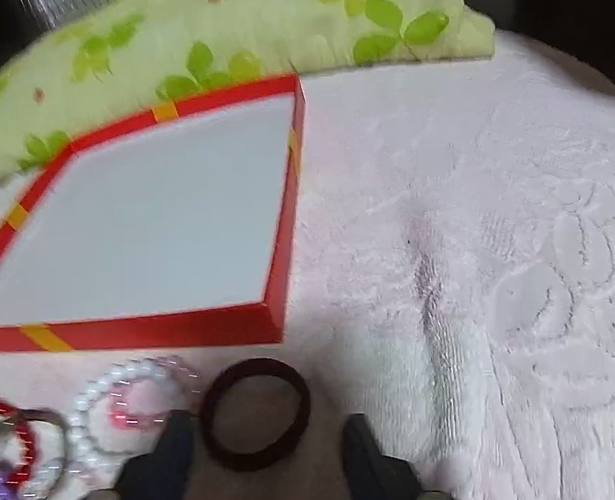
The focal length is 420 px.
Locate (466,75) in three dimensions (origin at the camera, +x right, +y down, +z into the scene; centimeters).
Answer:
(17.0, -18.8, 39.6)

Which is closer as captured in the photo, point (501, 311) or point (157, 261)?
point (501, 311)

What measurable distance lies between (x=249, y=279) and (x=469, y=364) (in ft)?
0.41

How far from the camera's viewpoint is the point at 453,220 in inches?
9.65

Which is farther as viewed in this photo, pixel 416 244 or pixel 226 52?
pixel 226 52

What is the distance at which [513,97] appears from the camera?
1.153 feet

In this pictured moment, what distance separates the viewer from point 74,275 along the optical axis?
26.9 centimetres

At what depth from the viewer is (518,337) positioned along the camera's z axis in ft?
0.59

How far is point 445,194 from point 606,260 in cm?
11.3

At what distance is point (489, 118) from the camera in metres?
0.33

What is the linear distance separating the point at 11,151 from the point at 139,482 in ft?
1.83

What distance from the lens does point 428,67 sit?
420 millimetres

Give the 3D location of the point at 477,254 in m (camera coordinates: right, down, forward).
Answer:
(0.095, 0.000, 0.222)

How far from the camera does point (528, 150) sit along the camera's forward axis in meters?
0.29

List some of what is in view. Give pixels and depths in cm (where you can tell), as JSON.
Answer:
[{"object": "dark maroon ring", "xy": [256, 411]}, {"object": "white bead bracelet", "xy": [113, 398]}, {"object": "shallow red box", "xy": [134, 333], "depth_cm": 20.6}]

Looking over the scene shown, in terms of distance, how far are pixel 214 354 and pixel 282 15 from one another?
37.1cm

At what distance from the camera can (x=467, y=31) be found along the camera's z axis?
40.4 centimetres
